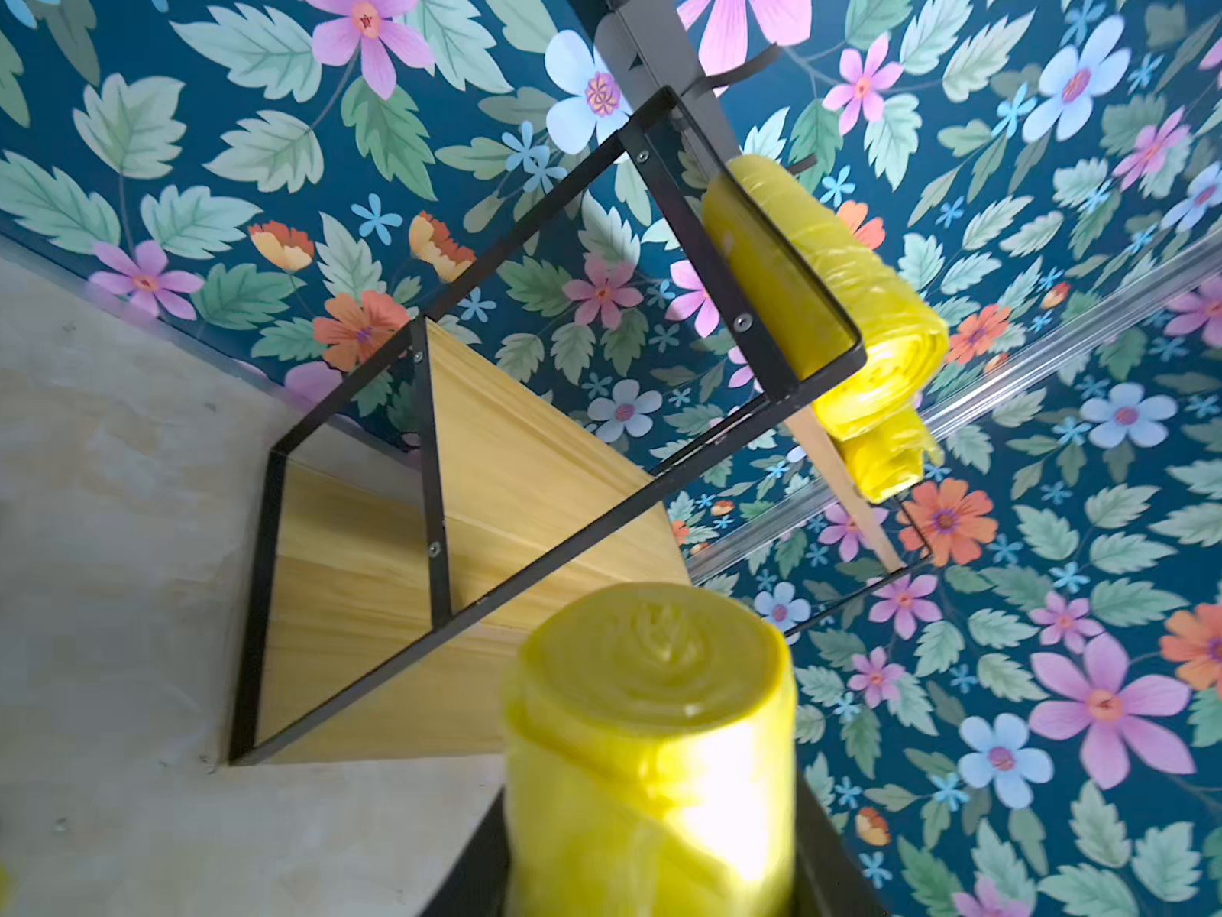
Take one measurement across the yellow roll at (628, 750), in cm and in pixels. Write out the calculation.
Real span ≈ 3.7 cm
Endpoints: (505, 750), (793, 750)
Span in the image = 793 - 505 = 288 px
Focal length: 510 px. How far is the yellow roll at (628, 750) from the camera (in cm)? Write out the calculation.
Distance from the camera = focal length × real span / span in the image = 510 × 3.7 / 288 = 6.6 cm
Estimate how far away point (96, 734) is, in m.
0.240
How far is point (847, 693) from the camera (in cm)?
70.9
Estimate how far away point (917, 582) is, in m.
0.721
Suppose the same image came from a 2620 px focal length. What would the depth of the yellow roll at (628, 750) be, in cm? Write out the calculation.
Distance from the camera = focal length × real span / span in the image = 2620 × 3.7 / 288 = 33.7 cm
